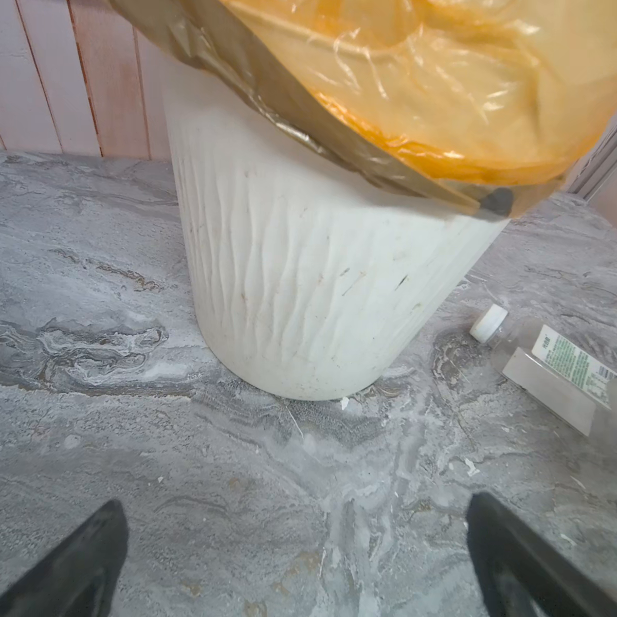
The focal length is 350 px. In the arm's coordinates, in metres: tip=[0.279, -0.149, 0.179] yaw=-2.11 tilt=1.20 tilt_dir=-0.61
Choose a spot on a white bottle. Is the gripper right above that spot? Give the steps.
White bottle: pixel (534, 356)
Going straight down, the gripper lands at: (247, 593)
Offset right in the image: about 0.259 m
Offset up in the image: about 0.170 m
Image right, in the arm's axes = (cos(yaw), sin(yaw)) = (cos(-2.11), sin(-2.11)) = (-0.513, -0.858)
Image up, in the arm's axes = (-sin(yaw), cos(yaw)) = (0.858, -0.513)
Move = offset right * image right + offset up * image up = 0.259 * (-0.513, -0.858) + 0.170 * (0.858, -0.513) = (0.013, -0.309) m
New position = tip + move = (0.279, -0.149) + (0.013, -0.309) = (0.292, -0.458) m
Distance to move = sqrt(0.013^2 + (-0.309)^2) = 0.309 m
Lined up (within 0.02 m)? 0.309 >= 0.02, so no
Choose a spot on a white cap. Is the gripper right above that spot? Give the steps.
White cap: pixel (490, 320)
Going straight down, the gripper lands at: (247, 593)
Offset right in the image: about 0.231 m
Offset up in the image: about 0.212 m
Image right, in the arm's axes = (cos(yaw), sin(yaw)) = (cos(-2.11), sin(-2.11)) = (-0.513, -0.858)
Image up, in the arm's axes = (-sin(yaw), cos(yaw)) = (0.858, -0.513)
Move = offset right * image right + offset up * image up = 0.231 * (-0.513, -0.858) + 0.212 * (0.858, -0.513) = (0.063, -0.307) m
New position = tip + move = (0.279, -0.149) + (0.063, -0.307) = (0.342, -0.456) m
Distance to move = sqrt(0.063^2 + (-0.307)^2) = 0.313 m
Lined up (within 0.02 m)? 0.313 >= 0.02, so no
